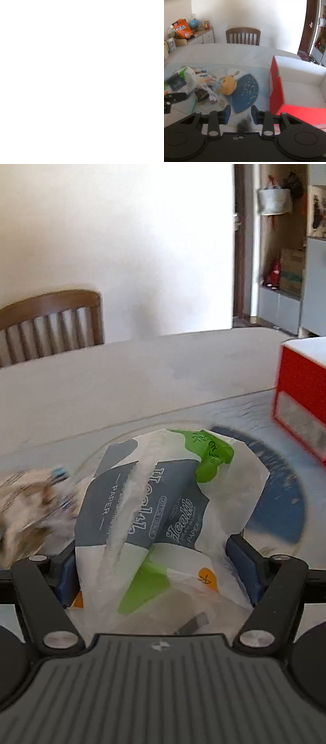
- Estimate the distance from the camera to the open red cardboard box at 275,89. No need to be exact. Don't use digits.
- Twenty-four centimetres.
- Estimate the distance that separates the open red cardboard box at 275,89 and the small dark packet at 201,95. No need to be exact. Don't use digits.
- Twenty-three centimetres.
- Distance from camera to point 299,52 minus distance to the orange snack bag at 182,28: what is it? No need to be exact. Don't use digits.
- One hundred eighty-nine centimetres.
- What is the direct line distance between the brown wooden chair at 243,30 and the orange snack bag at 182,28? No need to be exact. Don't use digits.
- Seventy-five centimetres.
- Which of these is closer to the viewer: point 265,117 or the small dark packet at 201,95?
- Point 265,117.
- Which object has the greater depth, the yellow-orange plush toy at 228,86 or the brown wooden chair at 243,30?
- The brown wooden chair.
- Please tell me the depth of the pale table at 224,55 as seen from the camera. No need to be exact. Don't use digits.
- Fifty-three centimetres.
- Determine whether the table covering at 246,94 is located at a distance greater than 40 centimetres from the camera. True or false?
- False.
